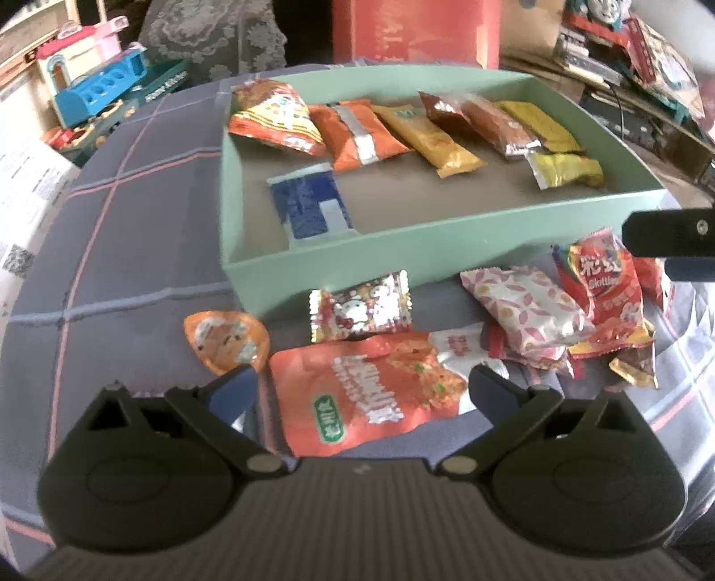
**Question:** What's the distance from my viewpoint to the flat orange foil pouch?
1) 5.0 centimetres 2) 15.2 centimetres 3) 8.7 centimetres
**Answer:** 2)

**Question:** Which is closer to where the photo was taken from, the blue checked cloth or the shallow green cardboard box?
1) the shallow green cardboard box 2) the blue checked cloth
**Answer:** 1)

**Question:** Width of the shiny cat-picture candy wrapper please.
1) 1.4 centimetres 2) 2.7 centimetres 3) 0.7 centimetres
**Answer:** 2)

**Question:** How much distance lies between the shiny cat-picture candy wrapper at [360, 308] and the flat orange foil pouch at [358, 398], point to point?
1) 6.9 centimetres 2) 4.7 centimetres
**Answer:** 2)

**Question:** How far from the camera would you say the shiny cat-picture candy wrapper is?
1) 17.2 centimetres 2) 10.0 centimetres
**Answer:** 1)

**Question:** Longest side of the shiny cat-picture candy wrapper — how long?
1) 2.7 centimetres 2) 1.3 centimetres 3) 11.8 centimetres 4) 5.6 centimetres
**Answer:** 4)

